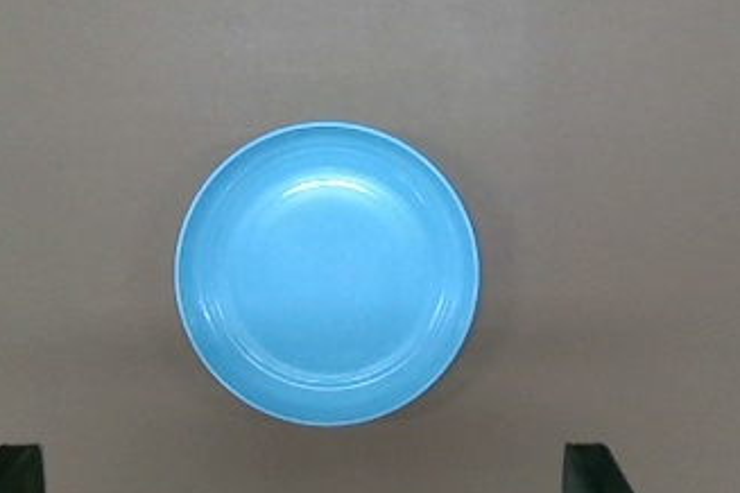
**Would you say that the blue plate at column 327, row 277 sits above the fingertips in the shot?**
yes

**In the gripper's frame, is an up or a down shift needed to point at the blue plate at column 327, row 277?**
down

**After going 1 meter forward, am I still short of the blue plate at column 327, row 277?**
no

